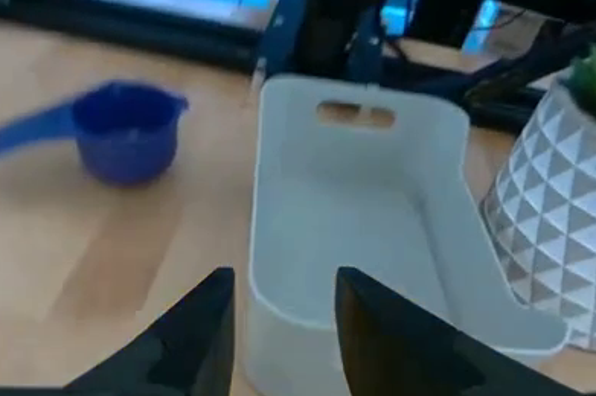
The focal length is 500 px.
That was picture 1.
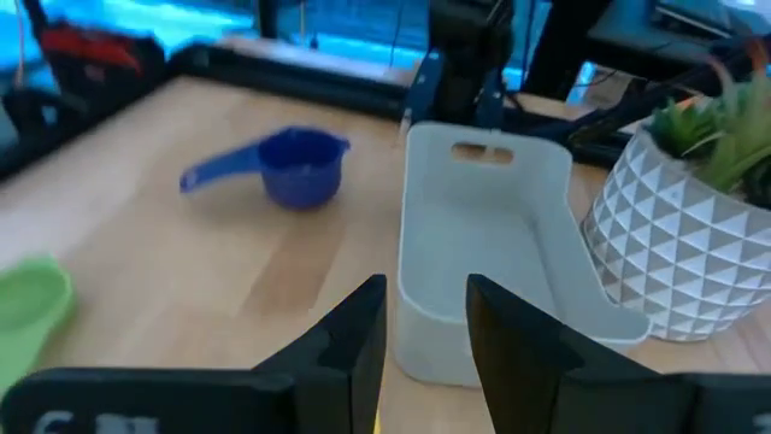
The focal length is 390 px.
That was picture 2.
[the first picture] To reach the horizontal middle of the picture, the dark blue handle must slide right.
